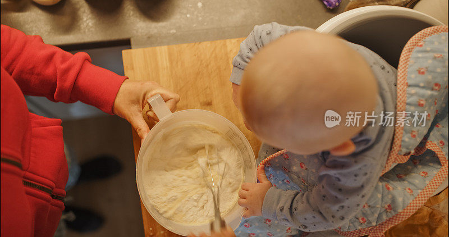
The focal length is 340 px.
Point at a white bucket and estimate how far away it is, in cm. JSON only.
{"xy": [380, 28], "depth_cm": 60.6}
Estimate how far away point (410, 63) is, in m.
0.542
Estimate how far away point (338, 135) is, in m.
0.462
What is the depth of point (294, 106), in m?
0.437
